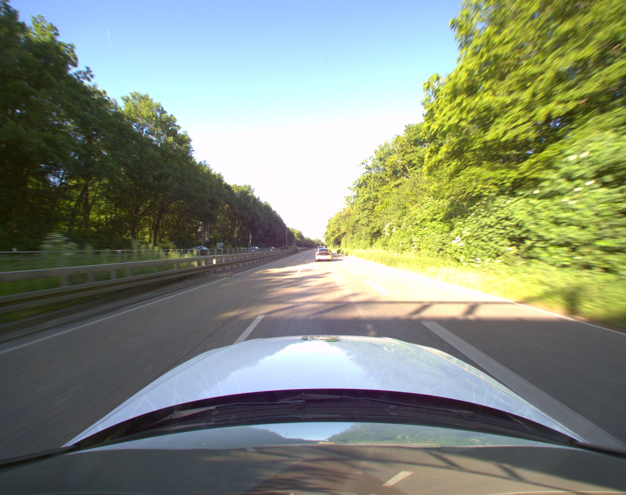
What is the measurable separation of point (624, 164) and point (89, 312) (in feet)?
44.8

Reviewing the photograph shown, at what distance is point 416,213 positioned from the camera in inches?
738

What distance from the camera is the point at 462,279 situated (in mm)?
9388

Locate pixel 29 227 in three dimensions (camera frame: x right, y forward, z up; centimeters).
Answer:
(-2325, 1891, 152)

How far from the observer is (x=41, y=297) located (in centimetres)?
482

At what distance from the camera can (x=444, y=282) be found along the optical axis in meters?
9.92

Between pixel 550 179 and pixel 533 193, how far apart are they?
1.19 metres

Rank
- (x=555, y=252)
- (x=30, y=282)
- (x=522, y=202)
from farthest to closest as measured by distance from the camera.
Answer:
(x=522, y=202) → (x=555, y=252) → (x=30, y=282)

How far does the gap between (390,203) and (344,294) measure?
1053 inches

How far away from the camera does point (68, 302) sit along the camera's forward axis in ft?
18.3

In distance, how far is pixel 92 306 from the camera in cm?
584

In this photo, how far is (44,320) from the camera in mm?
4765

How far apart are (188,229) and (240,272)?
3374cm

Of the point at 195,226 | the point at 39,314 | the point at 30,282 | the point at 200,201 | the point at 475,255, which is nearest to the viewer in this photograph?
the point at 39,314

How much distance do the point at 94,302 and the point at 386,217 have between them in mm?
27104

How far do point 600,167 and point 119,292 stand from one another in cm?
1426

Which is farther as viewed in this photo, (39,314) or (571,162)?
(571,162)

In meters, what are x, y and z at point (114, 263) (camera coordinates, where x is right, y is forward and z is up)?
(-6.79, 7.82, -0.57)

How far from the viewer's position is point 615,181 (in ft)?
21.0

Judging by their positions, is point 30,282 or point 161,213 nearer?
point 30,282

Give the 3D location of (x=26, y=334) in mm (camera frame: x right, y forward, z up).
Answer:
(-5332, 4288, -1598)

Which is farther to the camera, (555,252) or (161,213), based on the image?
(161,213)

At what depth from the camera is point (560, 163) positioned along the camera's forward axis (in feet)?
24.3
